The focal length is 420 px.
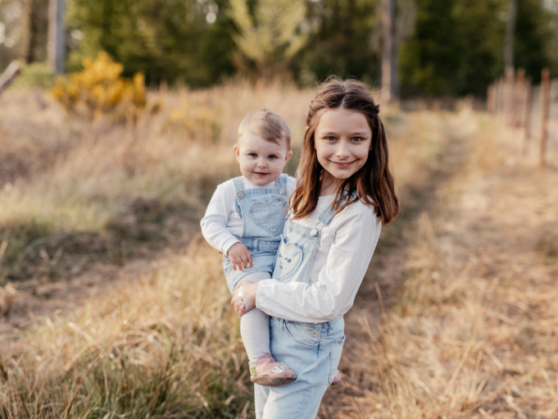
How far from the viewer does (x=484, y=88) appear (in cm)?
2912

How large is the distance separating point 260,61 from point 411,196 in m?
14.0

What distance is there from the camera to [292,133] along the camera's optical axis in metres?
7.31

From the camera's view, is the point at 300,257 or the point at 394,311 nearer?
the point at 300,257

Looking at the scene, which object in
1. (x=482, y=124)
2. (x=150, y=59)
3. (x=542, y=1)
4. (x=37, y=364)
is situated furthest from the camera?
(x=542, y=1)

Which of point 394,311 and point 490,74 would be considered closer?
point 394,311

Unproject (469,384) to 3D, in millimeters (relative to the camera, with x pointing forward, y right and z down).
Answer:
(2215, 1012, 925)

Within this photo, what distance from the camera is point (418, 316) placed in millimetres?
3018

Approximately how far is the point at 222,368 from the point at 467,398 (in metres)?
1.23

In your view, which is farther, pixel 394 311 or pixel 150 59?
pixel 150 59

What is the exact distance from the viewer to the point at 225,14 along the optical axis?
22163 millimetres

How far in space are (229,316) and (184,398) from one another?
24.6 inches

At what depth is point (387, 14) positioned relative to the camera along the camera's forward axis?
1699 cm

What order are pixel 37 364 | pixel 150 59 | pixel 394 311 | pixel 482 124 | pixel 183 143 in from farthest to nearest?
1. pixel 150 59
2. pixel 482 124
3. pixel 183 143
4. pixel 394 311
5. pixel 37 364

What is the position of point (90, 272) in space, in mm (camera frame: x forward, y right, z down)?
(3639, -1594, 534)

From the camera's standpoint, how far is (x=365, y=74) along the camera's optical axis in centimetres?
2494

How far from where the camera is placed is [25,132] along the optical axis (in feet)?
21.1

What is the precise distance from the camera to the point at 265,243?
156 centimetres

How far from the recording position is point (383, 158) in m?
1.36

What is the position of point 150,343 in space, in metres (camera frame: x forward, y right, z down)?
(2.25, -0.68, 0.70)

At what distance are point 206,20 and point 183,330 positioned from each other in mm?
23734

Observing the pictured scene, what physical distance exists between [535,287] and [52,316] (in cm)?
370

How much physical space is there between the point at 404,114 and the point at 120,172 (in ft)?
39.1
